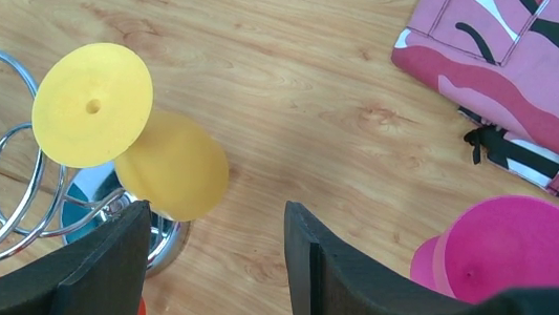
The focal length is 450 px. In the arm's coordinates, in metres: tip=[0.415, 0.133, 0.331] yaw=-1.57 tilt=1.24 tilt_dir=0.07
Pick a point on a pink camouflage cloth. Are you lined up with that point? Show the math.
Pink camouflage cloth: at (542, 35)
Where the gripper would land, going straight down: (292, 285)
Offset right in the picture ≈ 0.226 m
Offset up in the picture ≈ 0.190 m
Picture right, in the arm's axes = (cos(yaw), sin(yaw)) = (cos(-1.57), sin(-1.57)) = (0.001, -1.000)
Picture up, in the arm's axes = (-sin(yaw), cos(yaw)) = (1.000, 0.001)
Move = offset right × picture right + offset up × picture up = 0.226 × (0.001, -1.000) + 0.190 × (1.000, 0.001) = (0.190, -0.226) m
Goal = tip + move = (0.415, 0.133) + (0.190, -0.226) = (0.605, -0.093) m
Length of the move = √(0.190² + (-0.226)²) = 0.295 m
Lined up (within 0.02 m)? 0.295 ≥ 0.02, so no
